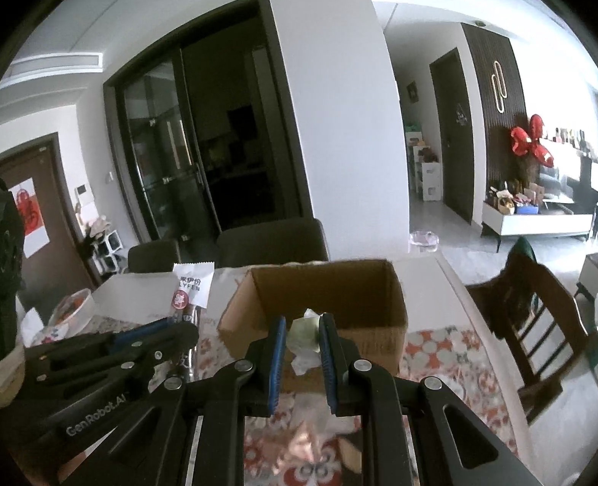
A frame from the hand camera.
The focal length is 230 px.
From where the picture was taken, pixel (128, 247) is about 179.9 centimetres away.
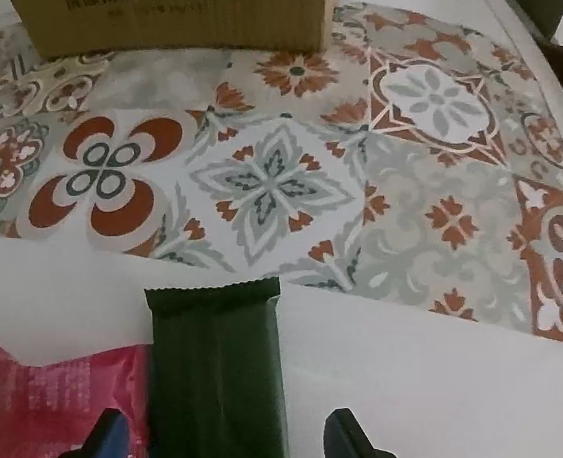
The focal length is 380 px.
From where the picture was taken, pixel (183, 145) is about 19.9 centimetres away.
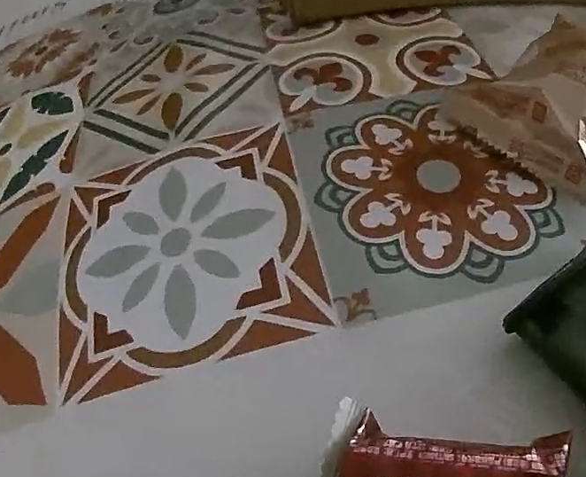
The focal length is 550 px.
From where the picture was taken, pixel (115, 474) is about 13.3 centimetres away.
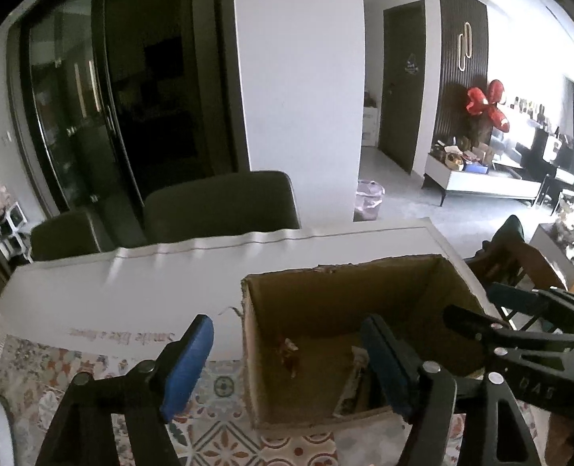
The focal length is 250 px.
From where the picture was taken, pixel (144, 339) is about 33.2 centimetres away.
